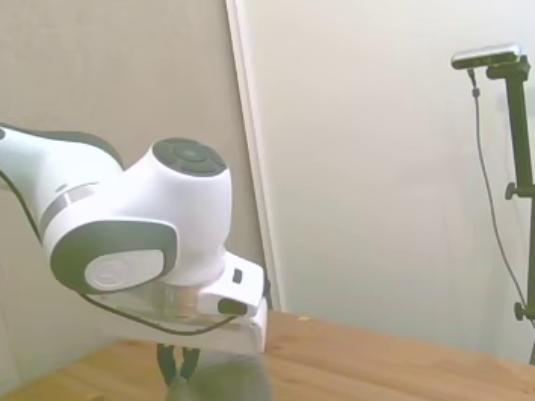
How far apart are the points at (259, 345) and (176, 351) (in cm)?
10.4
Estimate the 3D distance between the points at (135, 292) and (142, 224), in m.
0.147
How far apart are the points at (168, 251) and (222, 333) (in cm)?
17.0
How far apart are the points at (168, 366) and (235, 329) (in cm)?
11.6
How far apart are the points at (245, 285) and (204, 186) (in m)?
0.145
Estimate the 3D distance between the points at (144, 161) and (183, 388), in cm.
33.7
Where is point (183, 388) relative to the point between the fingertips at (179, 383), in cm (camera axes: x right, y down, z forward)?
0.8, 0.3, -1.1
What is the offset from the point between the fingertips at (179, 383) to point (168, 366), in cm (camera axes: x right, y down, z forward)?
-0.6, -2.9, -3.6
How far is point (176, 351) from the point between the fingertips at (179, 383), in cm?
7.5
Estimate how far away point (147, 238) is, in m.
0.522
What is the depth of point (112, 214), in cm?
51.4
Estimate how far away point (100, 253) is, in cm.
50.5
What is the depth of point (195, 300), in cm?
61.4
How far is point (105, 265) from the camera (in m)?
0.516
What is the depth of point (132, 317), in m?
0.665
